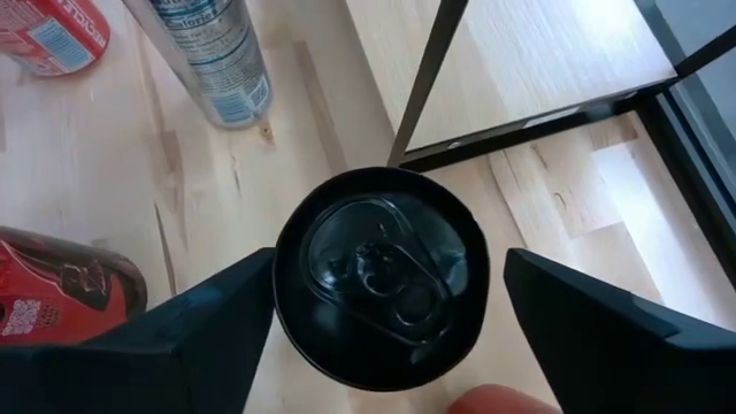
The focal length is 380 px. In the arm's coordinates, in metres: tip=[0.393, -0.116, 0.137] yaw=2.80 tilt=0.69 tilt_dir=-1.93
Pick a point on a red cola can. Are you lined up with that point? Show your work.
Red cola can: at (54, 30)
Where the gripper would land if lowered straight down: (401, 267)
Error right in the image ~ -0.204 m
Error up in the image ~ 0.159 m
Image right, in the arm's axes = (cos(yaw), sin(yaw)) = (cos(2.80), sin(2.80)) = (-0.942, 0.335)
Image up, in the arm's axes = (-sin(yaw), cos(yaw)) = (-0.335, -0.942)
Move = error right * image right + error up * image up = -0.204 * (-0.942, 0.335) + 0.159 * (-0.335, -0.942) = (0.139, -0.218) m
Target = tip + move = (0.393, -0.116) + (0.139, -0.218) = (0.532, -0.334) m
Distance to move = sqrt(0.139**2 + (-0.218)**2) = 0.259 m
Lined up (within 0.02 m)? 0.259 >= 0.02, so no
